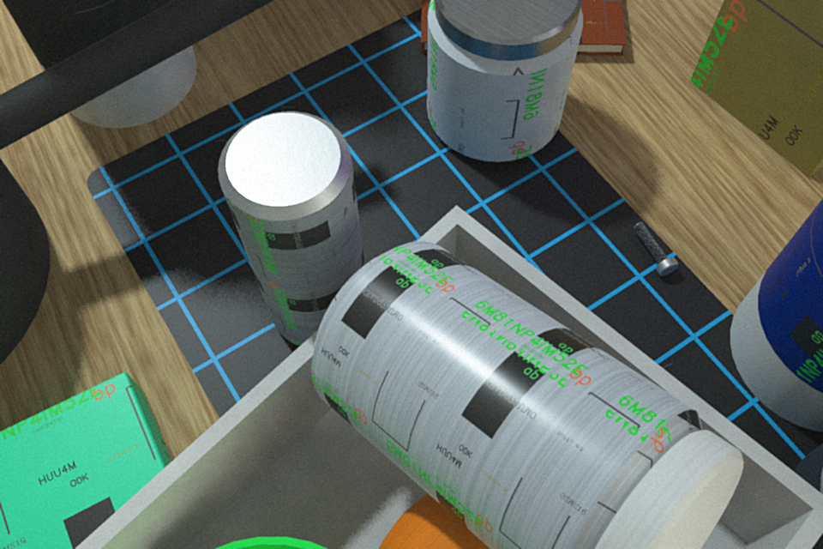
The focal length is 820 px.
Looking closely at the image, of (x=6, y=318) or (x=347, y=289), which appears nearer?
(x=347, y=289)

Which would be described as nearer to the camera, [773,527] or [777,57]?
[773,527]

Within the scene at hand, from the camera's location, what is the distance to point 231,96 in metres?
0.512

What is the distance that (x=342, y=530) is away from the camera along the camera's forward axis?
0.381 meters

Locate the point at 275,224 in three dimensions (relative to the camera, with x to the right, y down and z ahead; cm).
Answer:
(-5.2, -1.9, 31.5)

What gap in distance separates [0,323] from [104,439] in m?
0.090

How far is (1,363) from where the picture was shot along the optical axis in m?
0.429

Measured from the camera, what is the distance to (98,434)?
14.99 inches

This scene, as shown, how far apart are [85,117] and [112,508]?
0.819 ft

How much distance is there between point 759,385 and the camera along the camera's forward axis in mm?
405

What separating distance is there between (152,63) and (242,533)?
0.229m

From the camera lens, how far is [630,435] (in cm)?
24.9

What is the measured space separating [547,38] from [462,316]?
0.177 meters

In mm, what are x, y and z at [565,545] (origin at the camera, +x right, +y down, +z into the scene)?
(46, 81, 246)

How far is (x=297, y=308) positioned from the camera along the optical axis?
1.251 feet

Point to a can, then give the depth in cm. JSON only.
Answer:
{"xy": [294, 214], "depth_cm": 31.2}

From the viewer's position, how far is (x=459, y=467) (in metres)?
0.270
